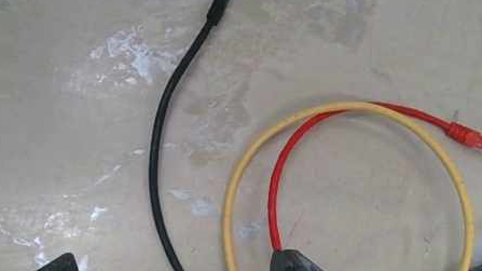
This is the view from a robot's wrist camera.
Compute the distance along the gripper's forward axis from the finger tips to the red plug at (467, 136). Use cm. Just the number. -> 18.1
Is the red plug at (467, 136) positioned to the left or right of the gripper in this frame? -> right
